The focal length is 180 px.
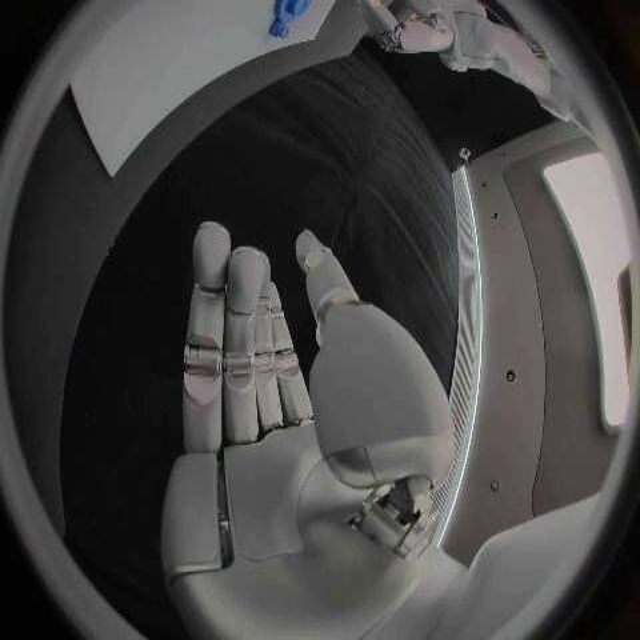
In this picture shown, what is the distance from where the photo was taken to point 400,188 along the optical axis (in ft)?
3.519

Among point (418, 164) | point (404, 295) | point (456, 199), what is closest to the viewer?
point (404, 295)

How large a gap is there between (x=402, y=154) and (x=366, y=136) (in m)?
0.480

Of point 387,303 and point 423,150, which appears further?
point 423,150

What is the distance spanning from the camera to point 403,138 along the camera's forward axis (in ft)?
4.084

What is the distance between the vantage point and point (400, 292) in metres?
0.947

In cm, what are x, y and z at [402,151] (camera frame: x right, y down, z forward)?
(75.6, -116.2, 118.3)

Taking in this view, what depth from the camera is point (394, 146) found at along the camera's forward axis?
44.24 inches

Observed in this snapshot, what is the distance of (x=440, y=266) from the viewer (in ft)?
4.222

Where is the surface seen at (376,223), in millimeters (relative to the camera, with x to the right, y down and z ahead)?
(340, -420, 893)

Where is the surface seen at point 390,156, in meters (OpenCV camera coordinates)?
(0.564, -0.972, 1.061)

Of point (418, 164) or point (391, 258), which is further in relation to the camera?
point (418, 164)

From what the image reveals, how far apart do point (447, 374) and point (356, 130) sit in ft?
5.301

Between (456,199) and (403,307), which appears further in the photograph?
(456,199)

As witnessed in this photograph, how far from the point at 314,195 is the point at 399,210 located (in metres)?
0.670

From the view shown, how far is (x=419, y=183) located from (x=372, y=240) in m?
0.986

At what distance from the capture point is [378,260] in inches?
34.34

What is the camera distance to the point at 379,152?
39.23 inches

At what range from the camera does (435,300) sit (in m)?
1.168

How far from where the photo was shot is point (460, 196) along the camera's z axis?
6.117 ft

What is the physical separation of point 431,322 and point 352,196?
866mm

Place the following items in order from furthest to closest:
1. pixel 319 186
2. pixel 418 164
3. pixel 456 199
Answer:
pixel 456 199
pixel 418 164
pixel 319 186

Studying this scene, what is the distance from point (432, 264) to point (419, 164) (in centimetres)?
89.7
